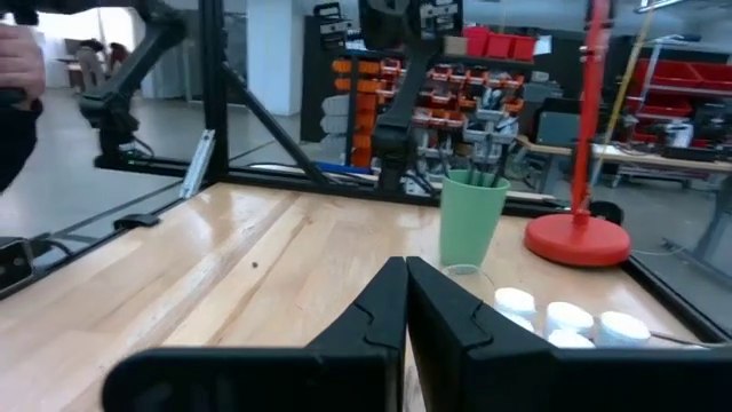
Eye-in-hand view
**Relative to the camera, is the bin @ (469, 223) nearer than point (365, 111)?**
Yes.

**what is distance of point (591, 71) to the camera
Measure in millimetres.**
502 millimetres.

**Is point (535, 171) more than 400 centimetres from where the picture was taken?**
No.

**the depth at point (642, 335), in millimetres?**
230 millimetres.

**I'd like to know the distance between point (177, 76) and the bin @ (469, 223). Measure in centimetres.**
544.3 centimetres.

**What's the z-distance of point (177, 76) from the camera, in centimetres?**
489.3 centimetres.

